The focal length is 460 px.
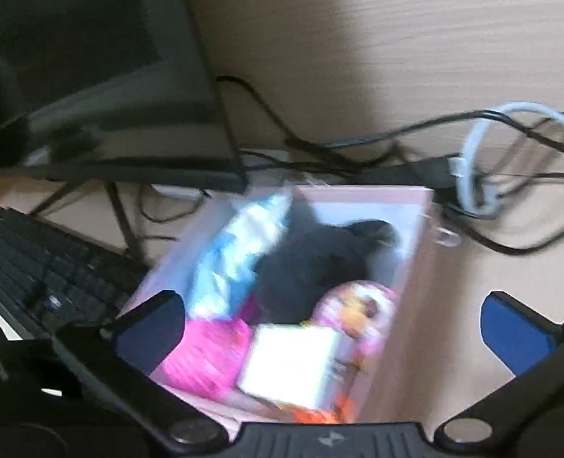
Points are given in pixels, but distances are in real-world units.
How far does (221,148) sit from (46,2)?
0.743ft

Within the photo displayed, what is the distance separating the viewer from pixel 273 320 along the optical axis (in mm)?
317

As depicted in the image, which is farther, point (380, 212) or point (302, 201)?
point (302, 201)

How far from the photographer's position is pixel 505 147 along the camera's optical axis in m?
0.365

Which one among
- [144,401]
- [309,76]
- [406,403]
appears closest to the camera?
[144,401]

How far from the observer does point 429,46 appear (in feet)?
1.124

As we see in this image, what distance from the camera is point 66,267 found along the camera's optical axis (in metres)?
0.453

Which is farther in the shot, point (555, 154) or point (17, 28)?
point (17, 28)

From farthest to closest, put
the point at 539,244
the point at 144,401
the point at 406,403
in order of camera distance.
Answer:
1. the point at 539,244
2. the point at 406,403
3. the point at 144,401

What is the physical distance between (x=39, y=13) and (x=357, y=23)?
304 mm

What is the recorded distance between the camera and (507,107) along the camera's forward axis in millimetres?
300

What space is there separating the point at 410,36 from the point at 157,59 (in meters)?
0.205

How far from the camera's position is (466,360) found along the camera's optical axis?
0.280 m

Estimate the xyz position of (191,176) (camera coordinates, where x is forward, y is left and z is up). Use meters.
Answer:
(0.386, 0.077, 0.044)

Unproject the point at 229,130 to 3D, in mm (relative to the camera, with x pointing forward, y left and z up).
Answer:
(331, 39, 71)

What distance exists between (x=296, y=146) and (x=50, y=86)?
0.899ft

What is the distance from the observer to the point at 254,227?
35.5 centimetres

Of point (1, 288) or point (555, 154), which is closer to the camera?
point (555, 154)

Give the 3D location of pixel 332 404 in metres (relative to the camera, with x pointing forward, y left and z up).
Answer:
(0.242, -0.026, -0.098)

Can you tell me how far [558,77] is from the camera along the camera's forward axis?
297mm

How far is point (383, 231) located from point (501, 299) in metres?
0.207

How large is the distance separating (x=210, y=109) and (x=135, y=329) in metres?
0.245

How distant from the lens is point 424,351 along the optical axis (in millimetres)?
298
